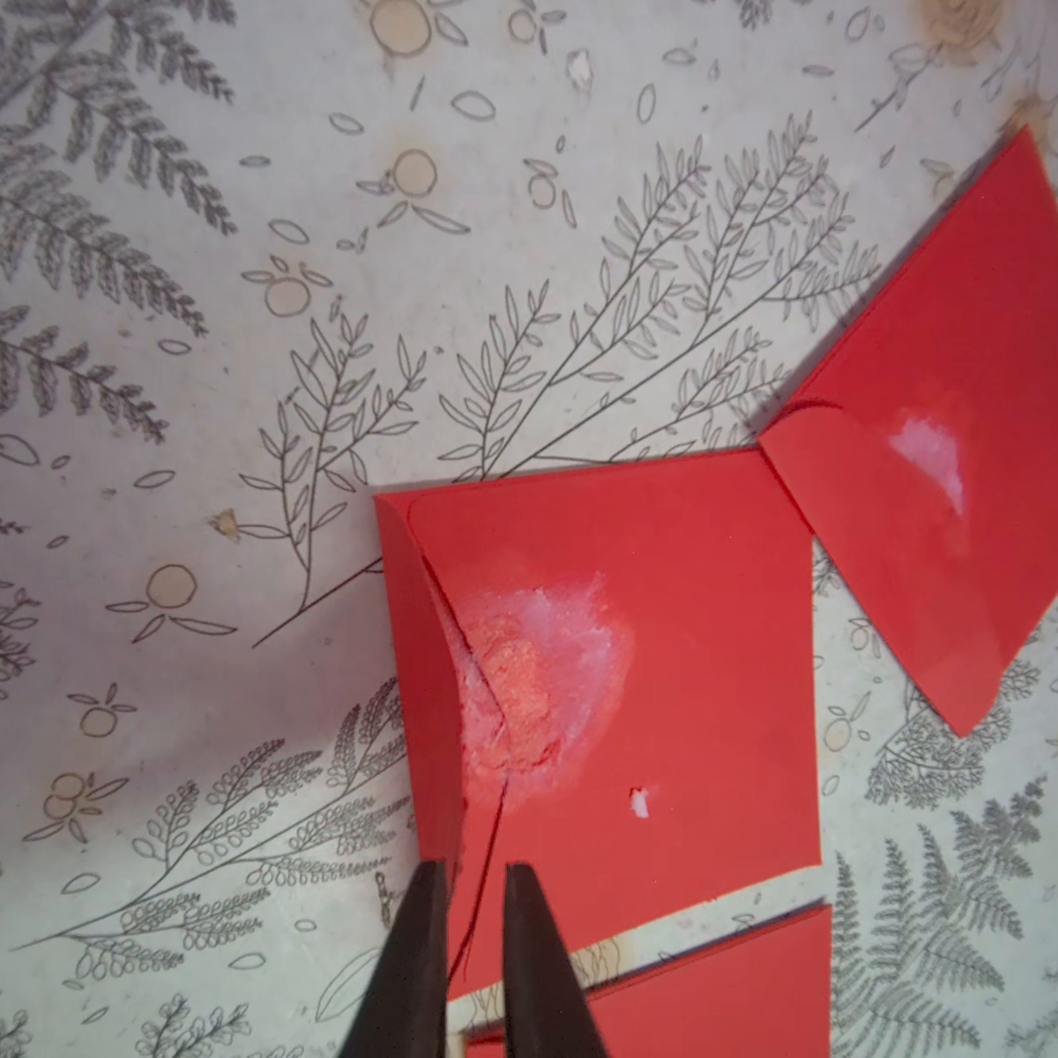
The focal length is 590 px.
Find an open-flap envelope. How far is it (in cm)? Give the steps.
Location: (603, 600)
Opposite edges: (587, 470), (643, 922)
Span in pixels = sqrt((643 - 587)^2 + (922 - 470)^2) = 455 px
Real span ≈ 10.7 cm
Distance = focal length * real span / span in pixels = 590 * 10.7 / 455 = 13.9 cm
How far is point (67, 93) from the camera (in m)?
0.10
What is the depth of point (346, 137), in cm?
11.0
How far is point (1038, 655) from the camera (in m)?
0.18
